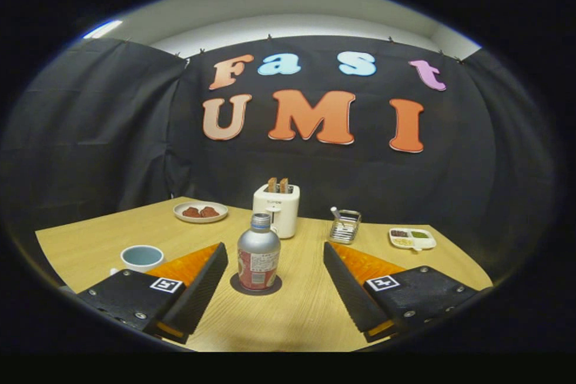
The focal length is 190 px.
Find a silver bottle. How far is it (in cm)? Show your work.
Pixel: (258, 253)
Endpoints: (237, 251), (280, 251)
Apparent size = 280 - 237 = 43 px
Real size ≈ 6.5 cm
Distance from the camera = focal length * real size / apparent size = 190 * 6.5 / 43 = 28.7 cm
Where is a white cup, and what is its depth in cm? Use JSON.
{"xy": [141, 257], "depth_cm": 27.1}
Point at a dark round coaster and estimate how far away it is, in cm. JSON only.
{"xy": [257, 291], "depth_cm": 30.3}
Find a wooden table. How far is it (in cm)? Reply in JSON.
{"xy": [300, 313], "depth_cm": 24.5}
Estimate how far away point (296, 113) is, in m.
0.770
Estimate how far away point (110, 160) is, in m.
0.677
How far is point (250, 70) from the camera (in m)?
0.797
